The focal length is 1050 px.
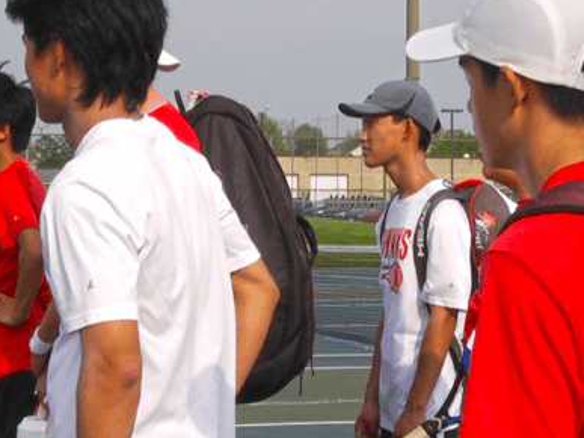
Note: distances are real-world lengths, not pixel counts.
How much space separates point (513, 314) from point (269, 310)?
1151mm

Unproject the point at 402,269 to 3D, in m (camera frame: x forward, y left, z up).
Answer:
(3.98, -0.41, -0.19)

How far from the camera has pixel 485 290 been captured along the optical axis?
4.98 feet

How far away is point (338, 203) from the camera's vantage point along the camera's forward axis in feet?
143

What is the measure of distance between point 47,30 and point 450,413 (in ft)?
6.93

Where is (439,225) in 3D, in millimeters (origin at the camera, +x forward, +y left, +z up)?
(3754, -520, -25)

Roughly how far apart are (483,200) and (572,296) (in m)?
2.43

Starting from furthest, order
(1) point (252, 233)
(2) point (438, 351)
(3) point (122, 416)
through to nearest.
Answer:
(2) point (438, 351) → (1) point (252, 233) → (3) point (122, 416)

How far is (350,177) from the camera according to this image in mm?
46399

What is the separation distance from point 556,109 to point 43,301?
9.73 feet

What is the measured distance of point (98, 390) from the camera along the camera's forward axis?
1.91 m

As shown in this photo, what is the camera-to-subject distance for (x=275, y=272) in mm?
2835

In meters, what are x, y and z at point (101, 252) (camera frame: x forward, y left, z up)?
(1.94, 0.35, -0.06)

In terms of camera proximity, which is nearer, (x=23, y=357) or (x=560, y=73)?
(x=560, y=73)

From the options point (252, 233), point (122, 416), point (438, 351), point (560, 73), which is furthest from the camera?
point (438, 351)

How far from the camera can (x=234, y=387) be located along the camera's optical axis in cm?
237

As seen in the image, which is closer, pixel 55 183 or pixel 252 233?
pixel 55 183

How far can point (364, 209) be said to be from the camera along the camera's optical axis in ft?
146

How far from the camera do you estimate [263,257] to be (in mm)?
2821

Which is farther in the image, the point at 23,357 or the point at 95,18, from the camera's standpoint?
the point at 23,357

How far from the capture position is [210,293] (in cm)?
222

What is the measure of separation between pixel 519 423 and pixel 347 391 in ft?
27.2

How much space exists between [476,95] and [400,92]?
2.55 m
